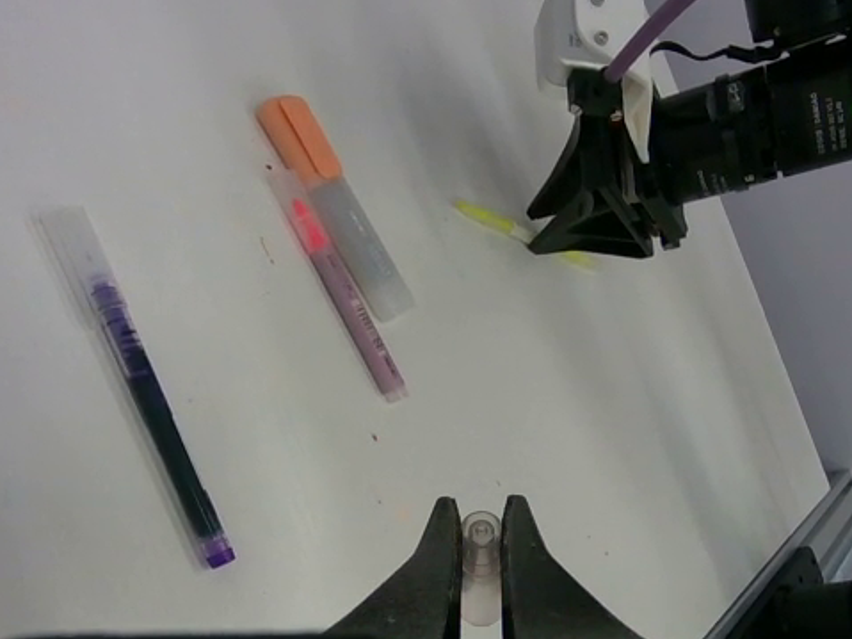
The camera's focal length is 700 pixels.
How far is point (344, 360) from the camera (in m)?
0.329
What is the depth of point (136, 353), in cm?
25.5
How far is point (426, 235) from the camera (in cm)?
39.4
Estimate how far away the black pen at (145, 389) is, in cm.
25.6
